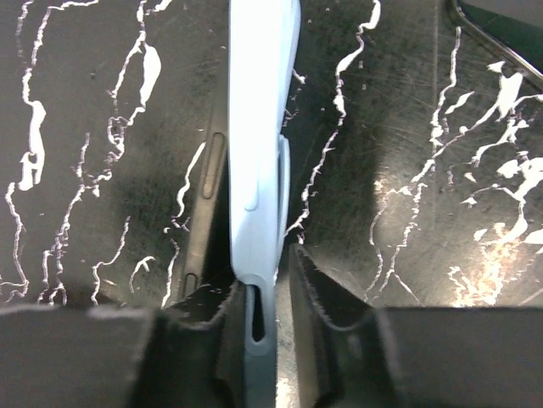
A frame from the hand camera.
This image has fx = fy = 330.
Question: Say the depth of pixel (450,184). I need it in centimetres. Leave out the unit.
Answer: 14.6

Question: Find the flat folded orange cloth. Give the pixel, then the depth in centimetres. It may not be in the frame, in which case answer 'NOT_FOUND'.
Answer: NOT_FOUND

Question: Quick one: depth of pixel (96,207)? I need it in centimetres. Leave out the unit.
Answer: 18.4

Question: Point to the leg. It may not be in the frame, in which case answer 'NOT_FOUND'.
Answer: NOT_FOUND

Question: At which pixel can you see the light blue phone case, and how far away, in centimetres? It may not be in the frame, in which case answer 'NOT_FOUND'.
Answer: (259,127), 9.8 cm

